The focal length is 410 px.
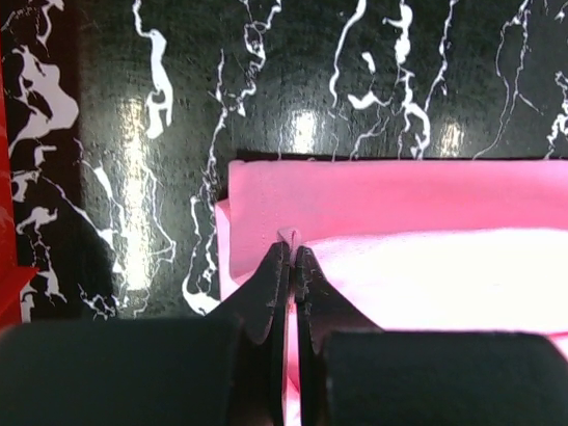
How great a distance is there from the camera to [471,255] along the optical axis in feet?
0.72

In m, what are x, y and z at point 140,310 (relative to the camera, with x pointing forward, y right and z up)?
(0.243, -0.085, -0.057)

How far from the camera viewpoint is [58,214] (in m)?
0.22

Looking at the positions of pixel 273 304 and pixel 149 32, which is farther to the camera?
pixel 149 32

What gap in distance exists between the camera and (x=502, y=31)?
21.8cm

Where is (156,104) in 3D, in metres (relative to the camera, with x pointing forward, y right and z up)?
(0.207, -0.065, 0.055)

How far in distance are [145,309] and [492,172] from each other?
0.730 ft

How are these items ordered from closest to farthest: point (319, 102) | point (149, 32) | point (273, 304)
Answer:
point (273, 304)
point (149, 32)
point (319, 102)

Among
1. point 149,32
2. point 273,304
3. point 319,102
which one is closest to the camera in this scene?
point 273,304

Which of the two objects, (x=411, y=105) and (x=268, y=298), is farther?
(x=411, y=105)

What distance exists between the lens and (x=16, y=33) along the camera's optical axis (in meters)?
0.19

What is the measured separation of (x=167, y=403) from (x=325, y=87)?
0.649 feet

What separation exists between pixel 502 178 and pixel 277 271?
181 millimetres

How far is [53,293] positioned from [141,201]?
0.07 meters

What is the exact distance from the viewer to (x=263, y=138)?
0.22m

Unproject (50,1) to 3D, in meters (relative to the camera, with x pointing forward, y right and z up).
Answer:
(0.186, -0.107, 0.097)

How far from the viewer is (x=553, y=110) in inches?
9.34

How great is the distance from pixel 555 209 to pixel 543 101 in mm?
66

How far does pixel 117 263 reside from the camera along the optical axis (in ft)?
0.76

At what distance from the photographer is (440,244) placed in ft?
0.70

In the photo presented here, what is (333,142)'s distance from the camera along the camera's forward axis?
8.86 inches

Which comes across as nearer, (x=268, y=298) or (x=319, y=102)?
(x=268, y=298)

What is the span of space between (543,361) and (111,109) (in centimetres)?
21.4
